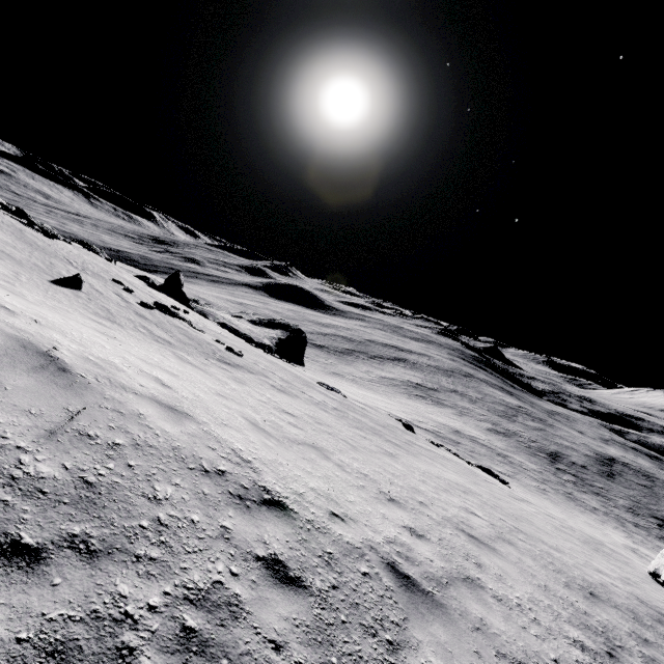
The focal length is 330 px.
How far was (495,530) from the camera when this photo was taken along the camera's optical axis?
9.57m

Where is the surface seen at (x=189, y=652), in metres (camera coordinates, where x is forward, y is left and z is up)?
(2.45, 1.05, -2.36)

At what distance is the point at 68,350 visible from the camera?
195 inches

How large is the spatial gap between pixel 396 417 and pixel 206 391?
78.5ft

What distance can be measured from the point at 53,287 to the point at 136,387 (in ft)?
22.1

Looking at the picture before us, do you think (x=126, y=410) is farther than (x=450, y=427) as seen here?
No

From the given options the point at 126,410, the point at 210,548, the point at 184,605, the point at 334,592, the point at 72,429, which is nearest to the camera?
the point at 184,605

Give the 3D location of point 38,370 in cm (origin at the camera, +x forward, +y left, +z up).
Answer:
(405, 358, -47)

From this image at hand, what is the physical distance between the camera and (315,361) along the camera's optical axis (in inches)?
2328

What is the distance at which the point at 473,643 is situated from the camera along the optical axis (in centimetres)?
459

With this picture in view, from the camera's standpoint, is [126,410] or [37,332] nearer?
[126,410]

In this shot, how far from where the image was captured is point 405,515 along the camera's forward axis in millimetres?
7457

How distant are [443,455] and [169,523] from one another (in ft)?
56.2

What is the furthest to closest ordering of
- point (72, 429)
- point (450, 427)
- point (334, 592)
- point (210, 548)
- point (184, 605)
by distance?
point (450, 427)
point (334, 592)
point (72, 429)
point (210, 548)
point (184, 605)

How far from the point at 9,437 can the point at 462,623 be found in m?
6.18

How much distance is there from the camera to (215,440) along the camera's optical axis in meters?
5.29

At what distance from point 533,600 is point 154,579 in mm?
7610

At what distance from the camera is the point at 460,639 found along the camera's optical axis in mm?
4504

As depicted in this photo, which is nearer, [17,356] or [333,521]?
[17,356]

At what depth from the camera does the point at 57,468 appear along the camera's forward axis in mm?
3080

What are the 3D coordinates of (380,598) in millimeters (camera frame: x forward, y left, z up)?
(4281, -622, -3432)

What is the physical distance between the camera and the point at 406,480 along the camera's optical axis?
10078 millimetres

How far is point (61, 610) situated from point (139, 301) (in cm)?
1537
